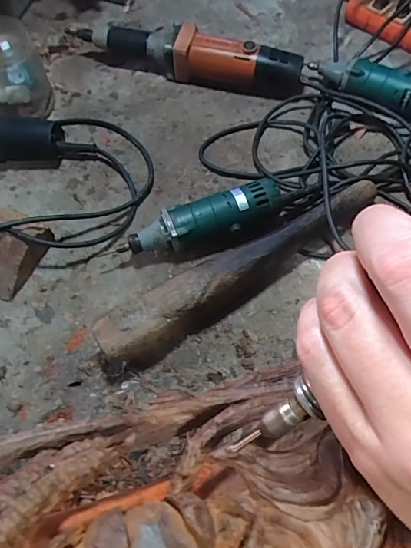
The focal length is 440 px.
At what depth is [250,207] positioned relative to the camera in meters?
0.543

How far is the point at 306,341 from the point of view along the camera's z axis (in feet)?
0.450

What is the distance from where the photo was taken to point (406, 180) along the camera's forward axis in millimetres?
599

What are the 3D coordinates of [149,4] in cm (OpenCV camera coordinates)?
(-10.8, -51.4, 84.0)

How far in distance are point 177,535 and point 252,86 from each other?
68.8 centimetres

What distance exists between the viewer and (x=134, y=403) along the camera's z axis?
0.465 m

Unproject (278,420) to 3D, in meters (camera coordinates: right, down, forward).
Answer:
(0.027, 0.055, 0.162)

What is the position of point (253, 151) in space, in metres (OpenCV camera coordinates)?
(0.070, -0.178, 0.637)

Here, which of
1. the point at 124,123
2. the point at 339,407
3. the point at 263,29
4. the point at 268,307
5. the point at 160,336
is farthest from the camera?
the point at 263,29

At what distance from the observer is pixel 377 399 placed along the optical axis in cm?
11.7

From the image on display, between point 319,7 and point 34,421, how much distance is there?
32.42 inches

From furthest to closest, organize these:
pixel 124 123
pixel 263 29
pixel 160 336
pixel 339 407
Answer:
pixel 263 29
pixel 124 123
pixel 160 336
pixel 339 407

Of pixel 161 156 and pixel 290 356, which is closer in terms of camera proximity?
pixel 290 356

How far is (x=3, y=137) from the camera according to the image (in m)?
0.616

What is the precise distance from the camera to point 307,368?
0.446ft

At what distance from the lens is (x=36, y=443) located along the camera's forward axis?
0.183 metres

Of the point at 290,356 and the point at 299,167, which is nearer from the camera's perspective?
the point at 290,356

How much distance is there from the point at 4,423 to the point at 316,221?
1.388ft

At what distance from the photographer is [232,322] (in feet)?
1.681

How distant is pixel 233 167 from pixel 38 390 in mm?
391

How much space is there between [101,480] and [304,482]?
1.079 ft

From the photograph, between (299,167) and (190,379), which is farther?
(299,167)

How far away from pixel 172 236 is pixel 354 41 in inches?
20.75
